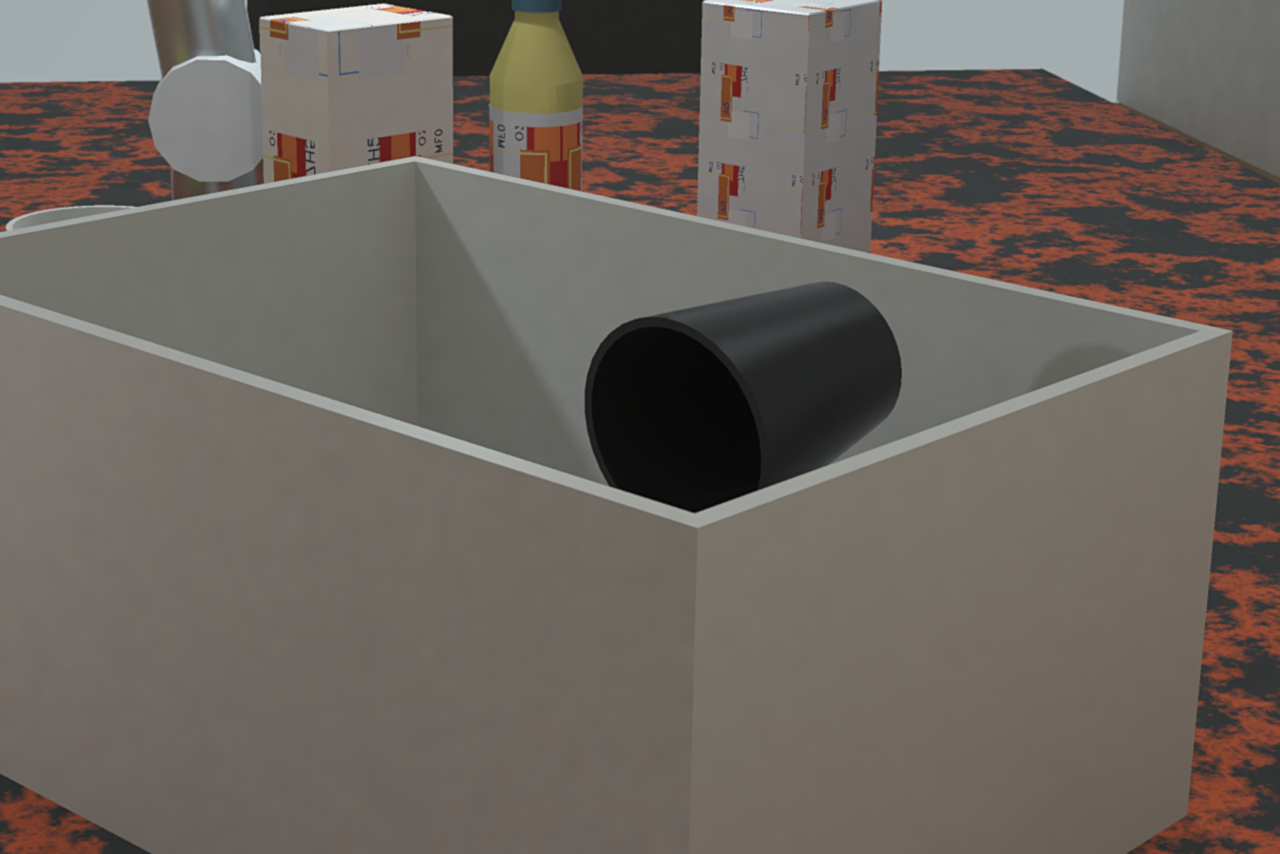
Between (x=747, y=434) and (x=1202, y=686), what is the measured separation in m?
0.251

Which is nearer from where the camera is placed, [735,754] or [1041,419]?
[735,754]

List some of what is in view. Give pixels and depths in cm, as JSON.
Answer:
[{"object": "cup", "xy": [701, 417], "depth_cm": 79.2}]

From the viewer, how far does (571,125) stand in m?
1.495

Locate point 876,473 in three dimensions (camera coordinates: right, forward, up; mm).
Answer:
(63, 656, -12)

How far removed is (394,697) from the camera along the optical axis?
2.287ft

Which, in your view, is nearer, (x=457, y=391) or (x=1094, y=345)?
(x=1094, y=345)

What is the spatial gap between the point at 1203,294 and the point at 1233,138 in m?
4.006

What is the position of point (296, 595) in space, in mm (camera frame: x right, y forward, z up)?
(-100, 718, -49)

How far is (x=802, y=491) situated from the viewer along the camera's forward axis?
632 millimetres

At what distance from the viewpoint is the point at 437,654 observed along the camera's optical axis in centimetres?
68.0

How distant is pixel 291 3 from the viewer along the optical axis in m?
2.616

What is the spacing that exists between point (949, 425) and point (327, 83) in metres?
0.767

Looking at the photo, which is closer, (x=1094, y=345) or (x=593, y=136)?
(x=1094, y=345)

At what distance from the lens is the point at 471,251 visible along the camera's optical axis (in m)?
1.008

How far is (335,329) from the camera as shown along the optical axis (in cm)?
100.7

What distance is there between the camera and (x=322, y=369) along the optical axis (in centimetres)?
100.6

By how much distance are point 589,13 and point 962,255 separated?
1.154 metres
